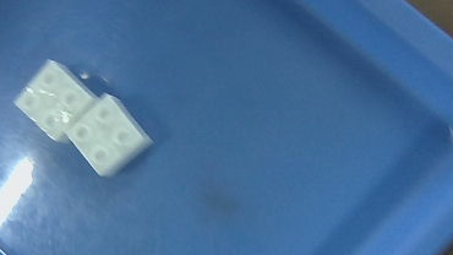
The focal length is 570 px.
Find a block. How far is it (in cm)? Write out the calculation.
Position in the image: (105, 135)
Opposite edges: (87, 111), (127, 161)
Size in the image = √((127 - 87)² + (161 - 111)²) = 64 px
Physical size ≈ 3.4 cm
Distance from the camera = focal length × physical size / size in the image = 570 × 3.4 / 64 = 30.3 cm
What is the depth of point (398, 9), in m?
0.269
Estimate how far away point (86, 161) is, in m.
0.332
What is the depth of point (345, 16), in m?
0.290
